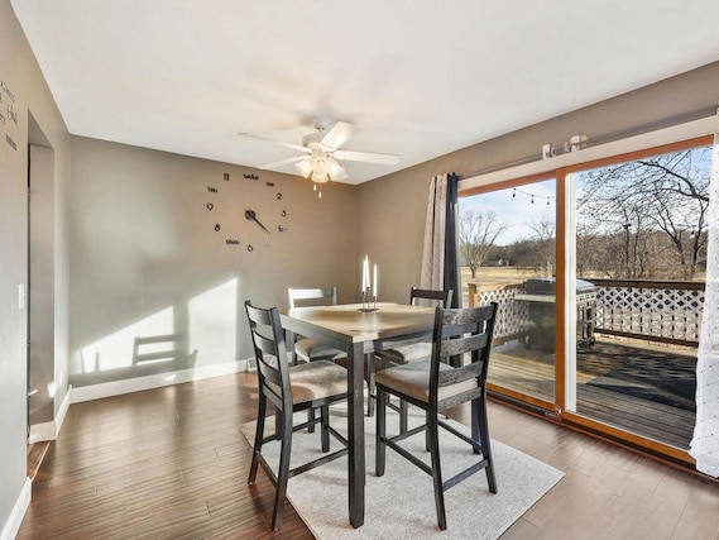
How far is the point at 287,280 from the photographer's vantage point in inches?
179

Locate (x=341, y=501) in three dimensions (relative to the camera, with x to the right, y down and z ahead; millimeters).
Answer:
(-92, 1245, 1889)

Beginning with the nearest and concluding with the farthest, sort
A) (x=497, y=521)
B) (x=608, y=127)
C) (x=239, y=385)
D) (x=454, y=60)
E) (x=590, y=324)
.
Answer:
(x=497, y=521), (x=454, y=60), (x=608, y=127), (x=590, y=324), (x=239, y=385)

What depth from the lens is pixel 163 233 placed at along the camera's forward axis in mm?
3769

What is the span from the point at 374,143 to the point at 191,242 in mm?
2247

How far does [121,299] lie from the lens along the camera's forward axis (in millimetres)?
3577

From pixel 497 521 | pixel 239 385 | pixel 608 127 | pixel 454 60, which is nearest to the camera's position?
pixel 497 521

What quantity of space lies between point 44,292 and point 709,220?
445cm

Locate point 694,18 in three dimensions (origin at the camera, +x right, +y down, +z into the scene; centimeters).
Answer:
(165, -124, 165)

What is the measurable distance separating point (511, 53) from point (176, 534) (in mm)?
3049

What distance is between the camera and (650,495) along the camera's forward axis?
1.88 metres

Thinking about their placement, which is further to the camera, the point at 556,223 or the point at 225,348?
the point at 225,348

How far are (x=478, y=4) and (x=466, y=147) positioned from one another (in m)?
1.98

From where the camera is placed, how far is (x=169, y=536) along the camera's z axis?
1685 mm

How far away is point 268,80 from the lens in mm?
2289

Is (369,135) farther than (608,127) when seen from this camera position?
Yes

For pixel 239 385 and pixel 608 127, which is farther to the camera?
pixel 239 385

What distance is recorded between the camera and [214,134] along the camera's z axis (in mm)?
3249

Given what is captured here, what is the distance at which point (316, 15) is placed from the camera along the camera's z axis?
1705mm

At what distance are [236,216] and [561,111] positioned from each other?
11.2 feet

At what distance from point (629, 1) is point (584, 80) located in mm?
692

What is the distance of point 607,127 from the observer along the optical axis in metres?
2.47

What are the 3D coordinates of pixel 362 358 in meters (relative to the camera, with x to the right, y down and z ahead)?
(0.01, 0.43, 1.71)
